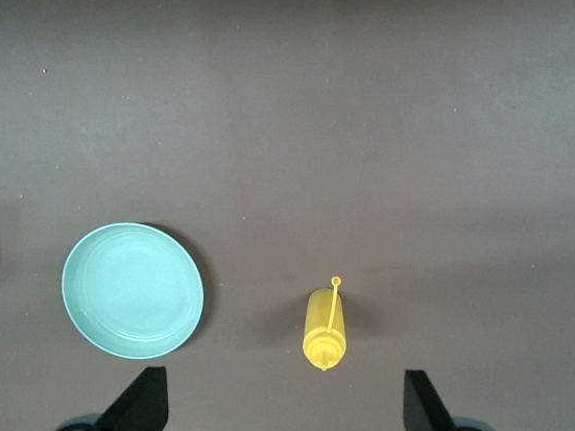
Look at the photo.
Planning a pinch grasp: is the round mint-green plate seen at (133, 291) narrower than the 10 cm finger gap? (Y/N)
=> N
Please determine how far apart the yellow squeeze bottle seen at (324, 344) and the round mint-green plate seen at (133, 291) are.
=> 30.7 cm
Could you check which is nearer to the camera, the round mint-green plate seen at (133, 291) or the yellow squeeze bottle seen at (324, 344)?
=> The yellow squeeze bottle
